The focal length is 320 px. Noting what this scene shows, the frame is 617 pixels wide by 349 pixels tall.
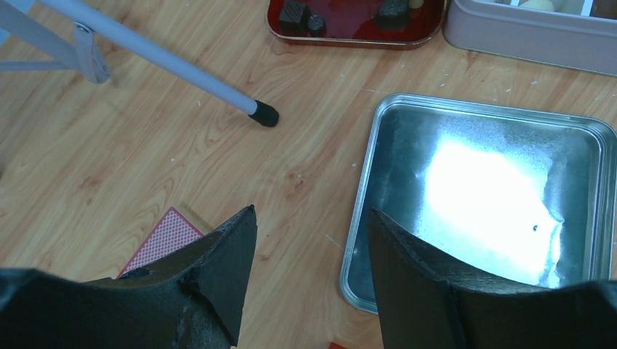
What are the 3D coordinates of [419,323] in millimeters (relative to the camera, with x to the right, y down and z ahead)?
(26, 36, 78)

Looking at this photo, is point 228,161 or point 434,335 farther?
point 228,161

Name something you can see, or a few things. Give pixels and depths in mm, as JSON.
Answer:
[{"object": "tabletop", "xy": [146, 167], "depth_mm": 323}, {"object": "tripod leg", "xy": [182, 65], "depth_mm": 231}, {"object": "silver lid", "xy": [480, 182], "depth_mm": 258}]

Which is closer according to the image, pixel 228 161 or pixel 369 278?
pixel 369 278

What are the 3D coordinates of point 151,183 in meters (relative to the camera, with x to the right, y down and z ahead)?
(-0.166, 0.006, 0.319)

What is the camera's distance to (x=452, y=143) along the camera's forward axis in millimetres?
268

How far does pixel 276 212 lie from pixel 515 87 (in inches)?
9.29

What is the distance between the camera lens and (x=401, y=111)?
282mm

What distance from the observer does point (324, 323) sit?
26.2 centimetres

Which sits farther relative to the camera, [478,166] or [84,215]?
[84,215]

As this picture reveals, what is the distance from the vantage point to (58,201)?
0.336 metres

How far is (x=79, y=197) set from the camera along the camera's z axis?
1.089 ft

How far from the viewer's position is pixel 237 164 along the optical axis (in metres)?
0.305

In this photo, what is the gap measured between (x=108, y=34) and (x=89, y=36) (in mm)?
13

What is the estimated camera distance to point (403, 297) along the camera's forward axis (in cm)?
9.1

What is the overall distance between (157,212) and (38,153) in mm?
174

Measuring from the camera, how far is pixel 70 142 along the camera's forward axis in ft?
1.141

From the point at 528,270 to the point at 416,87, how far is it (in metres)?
0.176
